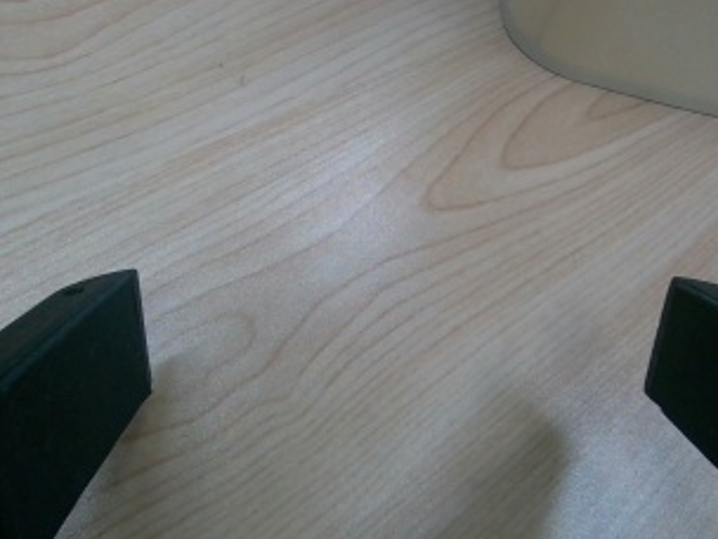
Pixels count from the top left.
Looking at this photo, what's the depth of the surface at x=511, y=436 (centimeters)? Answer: The camera is 10.5 cm from the surface at x=511, y=436.
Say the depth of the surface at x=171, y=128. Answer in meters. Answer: It's 0.131 m away.
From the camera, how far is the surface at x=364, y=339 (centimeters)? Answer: It's 11.1 cm away.
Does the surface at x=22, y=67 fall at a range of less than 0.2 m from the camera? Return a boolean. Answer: True
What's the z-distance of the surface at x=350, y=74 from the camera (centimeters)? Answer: Its depth is about 15.1 cm.
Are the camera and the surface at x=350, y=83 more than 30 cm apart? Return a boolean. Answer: False
